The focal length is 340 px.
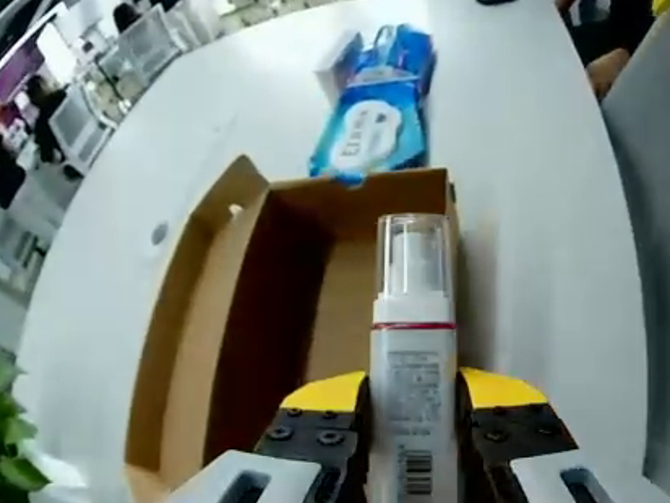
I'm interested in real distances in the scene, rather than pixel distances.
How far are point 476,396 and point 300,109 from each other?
1.609 ft

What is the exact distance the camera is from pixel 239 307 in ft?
0.823

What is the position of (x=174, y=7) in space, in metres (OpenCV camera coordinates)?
(-1.741, -2.228, 2.446)

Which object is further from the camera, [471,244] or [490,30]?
[490,30]

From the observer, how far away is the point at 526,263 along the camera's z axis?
261mm

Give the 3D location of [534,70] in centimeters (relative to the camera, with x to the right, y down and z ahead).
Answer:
(26.3, -24.9, 36.3)

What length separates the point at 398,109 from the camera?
367 millimetres

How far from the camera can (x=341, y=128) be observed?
381 millimetres

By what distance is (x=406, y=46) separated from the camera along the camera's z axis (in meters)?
0.407

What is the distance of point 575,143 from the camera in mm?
291

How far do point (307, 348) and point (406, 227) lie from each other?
0.212 meters

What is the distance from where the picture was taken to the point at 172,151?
600mm

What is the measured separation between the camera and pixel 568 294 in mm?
233

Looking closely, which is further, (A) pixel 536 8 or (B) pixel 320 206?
(A) pixel 536 8

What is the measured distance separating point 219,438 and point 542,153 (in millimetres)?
396

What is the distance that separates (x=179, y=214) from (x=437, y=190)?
1.303 feet

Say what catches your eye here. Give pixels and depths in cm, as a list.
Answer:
- white pump bottle [412,395]: 9.6 cm
- white table [550,159]: 29.5 cm
- blue wipes pack [372,119]: 37.2 cm
- open cardboard shoe box [274,322]: 28.4 cm

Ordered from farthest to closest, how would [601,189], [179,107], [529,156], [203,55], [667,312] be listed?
[203,55], [179,107], [529,156], [601,189], [667,312]
